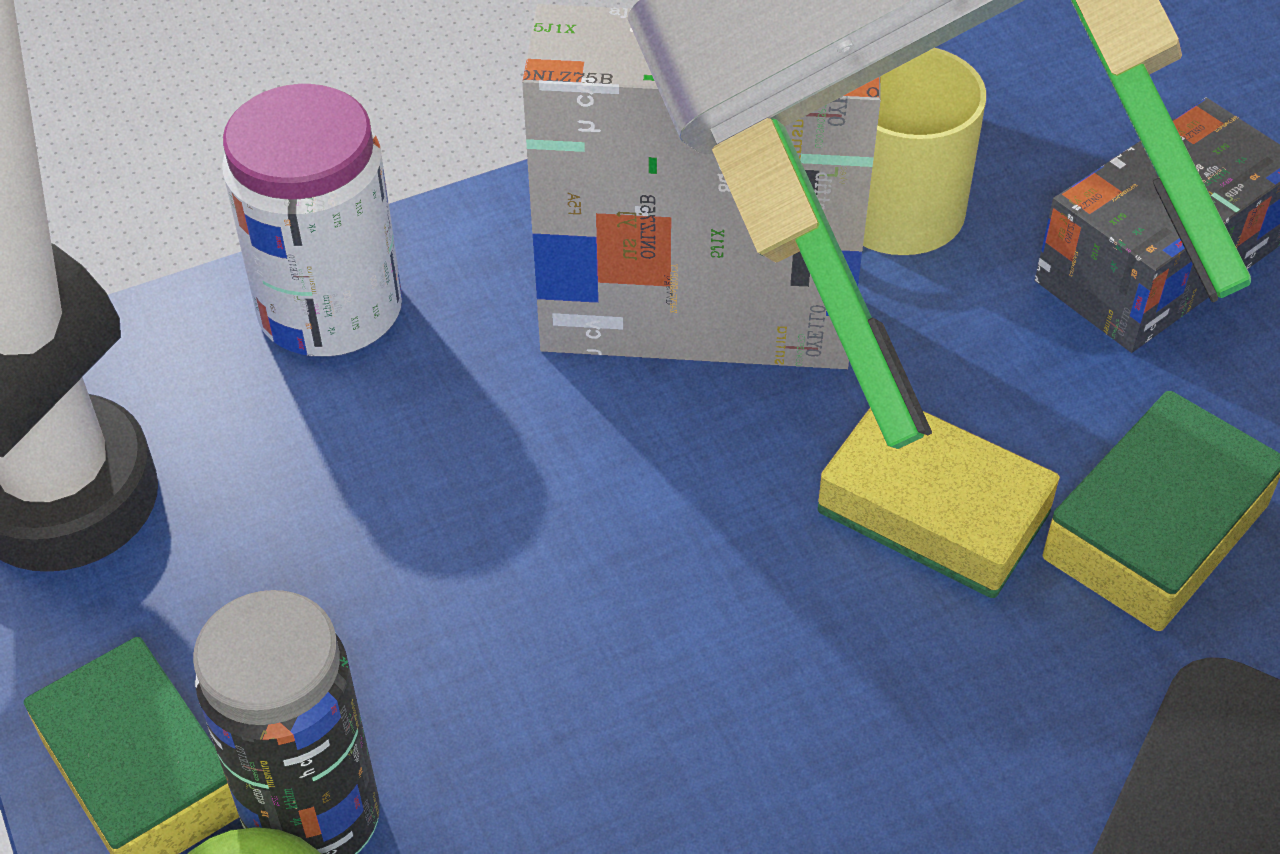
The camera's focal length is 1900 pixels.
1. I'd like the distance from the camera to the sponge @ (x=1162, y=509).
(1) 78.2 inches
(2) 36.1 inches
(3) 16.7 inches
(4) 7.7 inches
2
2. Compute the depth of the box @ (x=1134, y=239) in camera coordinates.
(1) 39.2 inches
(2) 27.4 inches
1
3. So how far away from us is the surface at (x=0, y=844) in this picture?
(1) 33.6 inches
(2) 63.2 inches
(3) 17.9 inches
2
